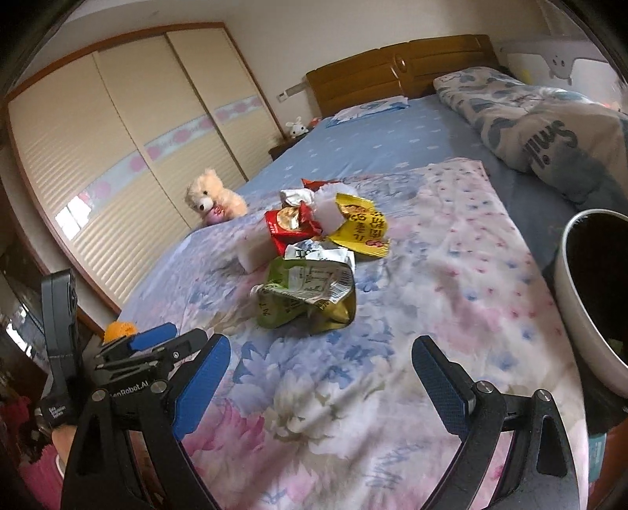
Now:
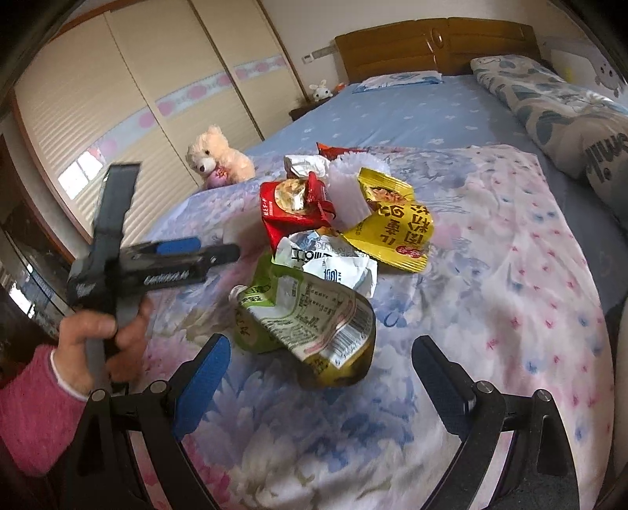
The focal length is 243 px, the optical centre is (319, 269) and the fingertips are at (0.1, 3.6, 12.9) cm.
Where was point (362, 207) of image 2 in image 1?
[339, 218]
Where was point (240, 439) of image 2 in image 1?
[270, 388]
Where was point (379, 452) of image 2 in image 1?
[372, 366]
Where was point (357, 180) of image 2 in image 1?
[334, 202]
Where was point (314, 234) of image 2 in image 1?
[309, 241]
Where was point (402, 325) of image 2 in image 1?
[375, 289]
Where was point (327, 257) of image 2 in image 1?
[320, 251]
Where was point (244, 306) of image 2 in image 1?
[266, 290]
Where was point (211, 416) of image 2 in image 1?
[245, 378]
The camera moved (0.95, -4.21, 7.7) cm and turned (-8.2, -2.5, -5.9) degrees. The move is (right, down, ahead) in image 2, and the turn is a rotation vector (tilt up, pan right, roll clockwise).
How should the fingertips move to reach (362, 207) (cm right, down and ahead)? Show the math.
Same point in image 1: (339, 218)
Lens distortion: too large to triangulate
Depth ≈ 17.4 cm
Right of the camera ≈ 3.2 cm
Down from the camera ≈ -4.6 cm
From the fingertips = (right, down, depth) - fingertips = (3.2, -4.6, 17.4) - (0.1, 3.6, 12.9) = (3.1, -8.2, 4.5) cm
Between the fingers? no
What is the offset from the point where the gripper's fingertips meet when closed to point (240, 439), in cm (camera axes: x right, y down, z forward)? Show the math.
Same point in image 1: (270, 388)
Lens distortion: too large to triangulate
Depth ≈ 12.2 cm
Right of the camera ≈ -5.1 cm
Down from the camera ≈ 11.0 cm
From the fingertips = (right, down, depth) - fingertips = (-5.1, 11.0, 12.2) - (0.1, 3.6, 12.9) = (-5.2, 7.4, -0.7) cm
Between the fingers? no
